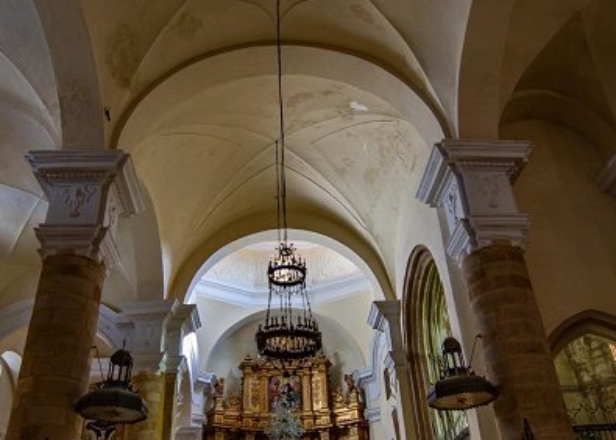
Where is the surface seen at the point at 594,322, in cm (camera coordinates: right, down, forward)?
(412, 148, 866)

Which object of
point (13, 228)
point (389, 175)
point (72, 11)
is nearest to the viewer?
point (72, 11)

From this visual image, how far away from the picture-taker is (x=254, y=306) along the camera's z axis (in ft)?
69.4

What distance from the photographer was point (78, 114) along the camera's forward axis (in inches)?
296

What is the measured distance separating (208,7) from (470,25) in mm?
3574

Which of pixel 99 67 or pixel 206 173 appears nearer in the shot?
pixel 99 67

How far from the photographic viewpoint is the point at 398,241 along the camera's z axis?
38.9ft

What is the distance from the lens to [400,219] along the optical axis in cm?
1151

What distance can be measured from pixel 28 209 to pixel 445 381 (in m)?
10.8

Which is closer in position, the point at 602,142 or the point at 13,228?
the point at 602,142

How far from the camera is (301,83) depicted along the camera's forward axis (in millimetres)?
10616

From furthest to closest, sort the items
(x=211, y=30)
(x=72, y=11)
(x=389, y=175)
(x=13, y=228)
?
(x=13, y=228) > (x=389, y=175) > (x=211, y=30) > (x=72, y=11)

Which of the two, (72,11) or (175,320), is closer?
(72,11)

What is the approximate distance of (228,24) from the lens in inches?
351

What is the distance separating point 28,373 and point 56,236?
1597mm

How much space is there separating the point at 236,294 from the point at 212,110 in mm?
11090

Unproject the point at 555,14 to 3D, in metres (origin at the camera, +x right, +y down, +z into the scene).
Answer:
(3.19, -2.62, 8.01)

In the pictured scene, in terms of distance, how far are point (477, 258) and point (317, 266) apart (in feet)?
46.6

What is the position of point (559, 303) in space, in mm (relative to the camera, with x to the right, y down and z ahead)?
(3575, 1201, 8593)

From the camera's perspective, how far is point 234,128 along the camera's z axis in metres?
11.4

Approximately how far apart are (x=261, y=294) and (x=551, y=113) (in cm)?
1319

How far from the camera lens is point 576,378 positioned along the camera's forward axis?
1399 centimetres

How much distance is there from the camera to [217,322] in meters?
20.7
